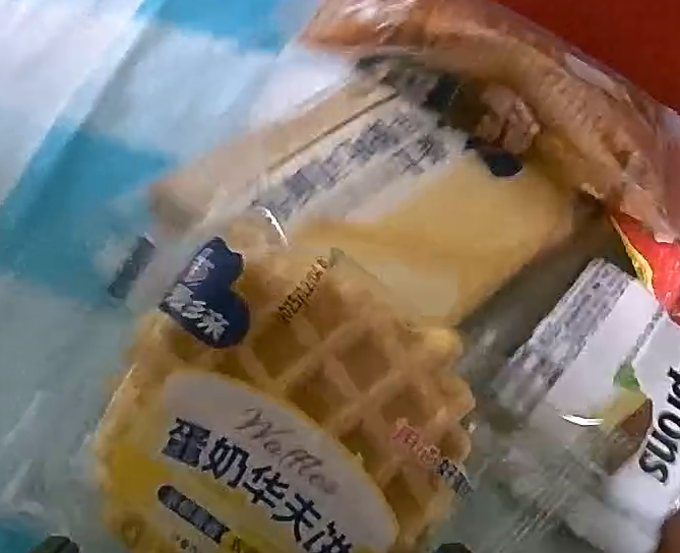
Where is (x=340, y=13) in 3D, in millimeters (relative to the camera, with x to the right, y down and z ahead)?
(1, -73, 202)

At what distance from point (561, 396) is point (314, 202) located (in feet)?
0.259

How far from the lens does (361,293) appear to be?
0.491 feet

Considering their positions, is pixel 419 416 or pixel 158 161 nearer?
pixel 419 416

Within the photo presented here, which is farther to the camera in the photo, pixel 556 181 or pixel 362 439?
pixel 556 181

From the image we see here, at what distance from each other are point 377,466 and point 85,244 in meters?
0.108

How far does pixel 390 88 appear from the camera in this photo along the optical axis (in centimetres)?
21.5

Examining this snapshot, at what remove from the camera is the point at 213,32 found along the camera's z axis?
0.254m

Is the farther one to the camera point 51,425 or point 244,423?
point 51,425

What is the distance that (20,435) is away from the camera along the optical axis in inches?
6.77

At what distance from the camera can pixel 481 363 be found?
190 mm

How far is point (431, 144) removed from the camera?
0.213 meters

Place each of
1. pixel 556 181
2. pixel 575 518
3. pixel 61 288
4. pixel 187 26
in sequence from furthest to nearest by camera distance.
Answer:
pixel 187 26
pixel 556 181
pixel 61 288
pixel 575 518

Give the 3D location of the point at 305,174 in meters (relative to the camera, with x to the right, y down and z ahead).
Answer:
(-0.009, -0.027, 0.199)

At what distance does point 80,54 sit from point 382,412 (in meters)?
0.168

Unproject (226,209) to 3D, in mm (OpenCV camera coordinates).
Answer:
(-28, -17, 191)

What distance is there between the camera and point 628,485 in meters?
0.169

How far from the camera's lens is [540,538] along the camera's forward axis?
17.8 centimetres

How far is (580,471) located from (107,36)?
0.664 feet

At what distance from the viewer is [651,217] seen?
19.9cm

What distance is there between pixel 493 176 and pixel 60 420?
0.443 ft

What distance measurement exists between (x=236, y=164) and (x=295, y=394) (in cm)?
8.1

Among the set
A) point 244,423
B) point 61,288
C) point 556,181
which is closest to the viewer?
point 244,423
